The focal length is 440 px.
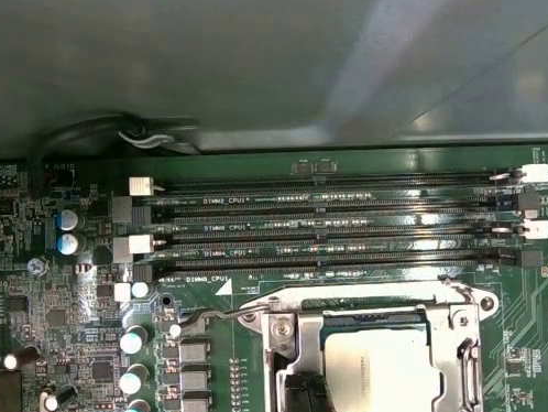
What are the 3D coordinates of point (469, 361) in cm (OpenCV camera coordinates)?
(7.4, 5.9, 16.4)

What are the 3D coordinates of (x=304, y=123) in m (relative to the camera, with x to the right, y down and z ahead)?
(0.010, -0.028, 0.148)

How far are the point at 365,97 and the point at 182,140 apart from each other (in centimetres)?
7.5

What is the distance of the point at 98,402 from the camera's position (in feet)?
0.544

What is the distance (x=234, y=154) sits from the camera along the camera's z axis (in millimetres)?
170

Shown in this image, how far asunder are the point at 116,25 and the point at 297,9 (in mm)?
31

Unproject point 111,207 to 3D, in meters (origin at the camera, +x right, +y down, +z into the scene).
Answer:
(-0.063, 0.001, 0.169)

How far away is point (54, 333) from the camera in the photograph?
16.7 cm

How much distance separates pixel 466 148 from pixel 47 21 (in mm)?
152

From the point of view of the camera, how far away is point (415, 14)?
7.1 centimetres

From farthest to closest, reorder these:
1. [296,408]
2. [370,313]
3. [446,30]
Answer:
1. [370,313]
2. [296,408]
3. [446,30]

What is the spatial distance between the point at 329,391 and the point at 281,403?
2.2 centimetres

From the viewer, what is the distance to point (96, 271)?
16.8 centimetres

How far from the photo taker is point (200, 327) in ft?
0.530

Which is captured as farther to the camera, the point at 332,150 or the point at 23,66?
the point at 332,150

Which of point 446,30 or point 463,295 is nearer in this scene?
point 446,30

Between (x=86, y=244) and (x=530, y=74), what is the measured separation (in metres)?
0.155

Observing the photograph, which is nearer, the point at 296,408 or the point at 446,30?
the point at 446,30

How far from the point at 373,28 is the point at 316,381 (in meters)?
0.121

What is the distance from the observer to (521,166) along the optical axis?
16.0 centimetres

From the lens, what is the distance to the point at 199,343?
16.1 cm

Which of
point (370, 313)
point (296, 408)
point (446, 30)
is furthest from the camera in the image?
point (370, 313)

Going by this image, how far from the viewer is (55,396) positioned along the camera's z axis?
155mm
